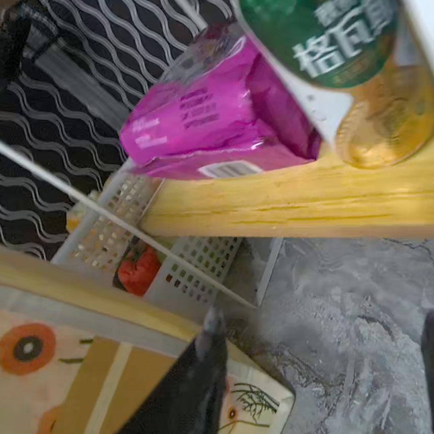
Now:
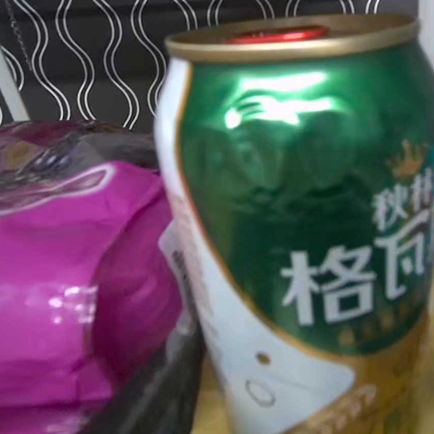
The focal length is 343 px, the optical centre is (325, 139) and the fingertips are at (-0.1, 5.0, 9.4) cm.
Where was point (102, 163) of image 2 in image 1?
[241, 37]
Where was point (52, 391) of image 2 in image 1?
[251, 134]
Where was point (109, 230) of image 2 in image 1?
[248, 65]
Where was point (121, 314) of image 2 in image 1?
[267, 101]
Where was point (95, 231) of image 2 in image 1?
[242, 68]
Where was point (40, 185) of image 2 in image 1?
[220, 57]
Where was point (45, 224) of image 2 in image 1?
[225, 71]
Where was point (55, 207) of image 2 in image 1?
[226, 63]
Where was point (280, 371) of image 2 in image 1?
[319, 102]
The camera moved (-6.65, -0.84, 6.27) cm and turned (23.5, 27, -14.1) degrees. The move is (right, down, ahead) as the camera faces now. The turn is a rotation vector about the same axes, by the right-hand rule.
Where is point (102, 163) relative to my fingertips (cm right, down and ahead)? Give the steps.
Match in image 1: (241, 37)
Lens distortion: small, but non-square pixels can throw off triangulation
Depth by eye ≈ 12.5 cm
Right of the camera = (x - centre x) * depth / focal length = (102 - 325) * 12.5 / 343 = -8.1 cm
Down from the camera = (y - centre y) * depth / focal length = (163 - 139) * 12.5 / 343 = 0.9 cm
From the fingertips = (right, down, depth) - fingertips = (-8.1, 0.9, 12.5) - (-0.1, 5.0, 9.4) = (-8.0, -4.1, 3.1) cm
Between the fingers? no
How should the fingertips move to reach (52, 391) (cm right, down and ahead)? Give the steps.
Match in image 1: (251, 134)
Lens distortion: small, but non-square pixels can throw off triangulation
Depth by eye ≈ 7.8 cm
Right of the camera ≈ -6.2 cm
Down from the camera ≈ 5.4 cm
From the fingertips = (right, down, depth) - fingertips = (-6.2, 5.4, 7.8) - (-0.1, 5.0, 9.4) = (-6.1, 0.4, -1.6) cm
Between the fingers? no
